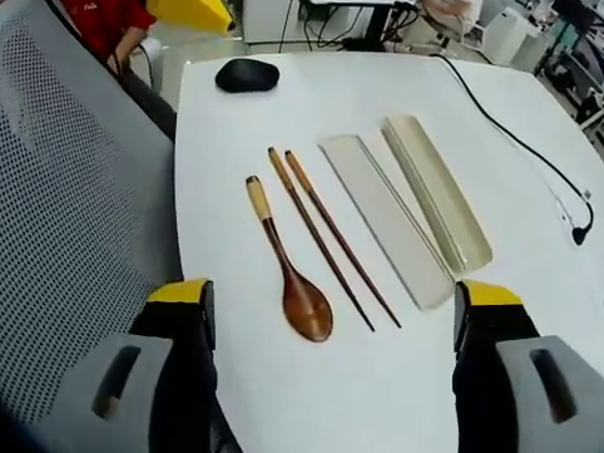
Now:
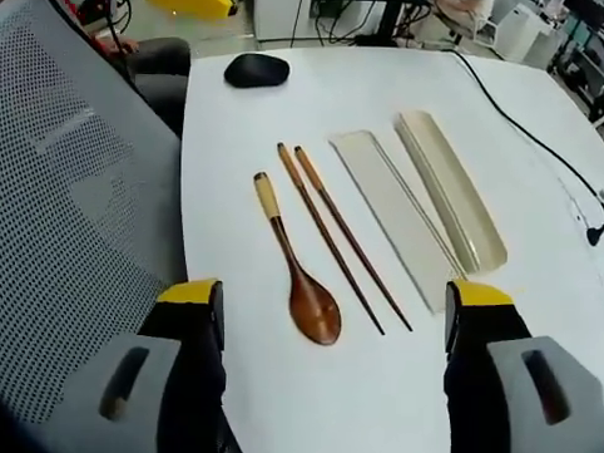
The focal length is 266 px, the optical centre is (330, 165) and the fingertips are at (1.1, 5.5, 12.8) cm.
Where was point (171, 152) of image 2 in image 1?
[164, 156]
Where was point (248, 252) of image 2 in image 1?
[241, 253]
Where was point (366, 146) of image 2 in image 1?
[354, 149]
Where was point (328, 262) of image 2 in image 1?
[319, 262]
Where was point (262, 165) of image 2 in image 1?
[254, 168]
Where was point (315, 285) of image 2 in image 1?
[306, 284]
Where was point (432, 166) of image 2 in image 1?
[418, 168]
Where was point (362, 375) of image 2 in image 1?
[354, 371]
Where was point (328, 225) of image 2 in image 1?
[318, 226]
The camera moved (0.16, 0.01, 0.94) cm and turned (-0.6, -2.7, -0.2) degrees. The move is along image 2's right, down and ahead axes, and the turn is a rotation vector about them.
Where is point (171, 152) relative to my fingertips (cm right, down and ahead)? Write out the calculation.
Match in image 1: (164, 156)
Lens distortion: too large to triangulate
Depth ≈ 27.2 cm
Right of the camera ≈ -18.7 cm
Down from the camera ≈ -1.5 cm
Offset = (right, down, depth) - fingertips = (-18.7, -1.5, 27.2) - (1.1, 5.5, 12.8) = (-19.8, -7.0, 14.4) cm
Between the fingers? no
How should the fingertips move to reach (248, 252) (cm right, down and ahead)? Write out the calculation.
Match in image 1: (241, 253)
Lens distortion: small
Without the rotation = (241, 253) rotated by (0.6, 2.7, 0.2) degrees = (255, 248)
Shift in x = 255 - 248 = 7 px, too small to triangulate
Depth ≈ 22.6 cm
Right of the camera ≈ -7.4 cm
Down from the camera ≈ 8.0 cm
Offset = (right, down, depth) - fingertips = (-7.4, 8.0, 22.6) - (1.1, 5.5, 12.8) = (-8.5, 2.5, 9.8) cm
Between the fingers? no
